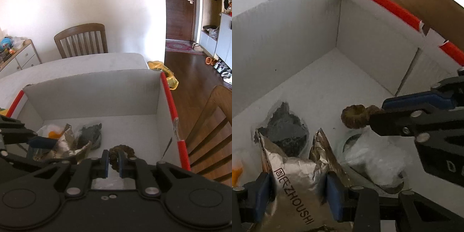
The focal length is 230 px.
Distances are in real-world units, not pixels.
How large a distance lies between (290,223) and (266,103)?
142 millimetres

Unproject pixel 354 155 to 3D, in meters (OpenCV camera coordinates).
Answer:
(0.006, 0.032, 0.188)

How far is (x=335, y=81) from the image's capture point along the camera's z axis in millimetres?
263

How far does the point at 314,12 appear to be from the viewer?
0.21m

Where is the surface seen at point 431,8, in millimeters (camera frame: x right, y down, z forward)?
(171, -204, 397)

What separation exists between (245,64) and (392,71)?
0.15 meters

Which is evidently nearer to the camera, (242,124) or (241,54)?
(241,54)

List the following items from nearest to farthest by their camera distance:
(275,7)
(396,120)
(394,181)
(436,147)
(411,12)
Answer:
(436,147)
(396,120)
(275,7)
(394,181)
(411,12)

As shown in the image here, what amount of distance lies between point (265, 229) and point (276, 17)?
6.57 inches

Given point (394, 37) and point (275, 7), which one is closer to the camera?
point (275, 7)

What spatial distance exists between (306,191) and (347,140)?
0.08m

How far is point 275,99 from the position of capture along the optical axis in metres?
0.24

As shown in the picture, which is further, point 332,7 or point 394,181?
point 332,7

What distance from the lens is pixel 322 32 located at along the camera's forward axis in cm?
24.5

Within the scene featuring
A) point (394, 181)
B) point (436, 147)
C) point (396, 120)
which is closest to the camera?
point (436, 147)

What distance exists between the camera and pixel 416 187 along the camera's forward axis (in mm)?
219

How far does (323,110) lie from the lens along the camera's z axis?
243mm

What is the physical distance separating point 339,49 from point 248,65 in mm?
129

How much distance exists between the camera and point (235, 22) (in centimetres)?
15.1

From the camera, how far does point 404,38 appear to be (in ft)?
0.66

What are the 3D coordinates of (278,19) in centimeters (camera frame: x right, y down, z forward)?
(-5.7, -8.5, 18.4)

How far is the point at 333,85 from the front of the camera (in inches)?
10.26

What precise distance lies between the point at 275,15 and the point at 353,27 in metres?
0.09
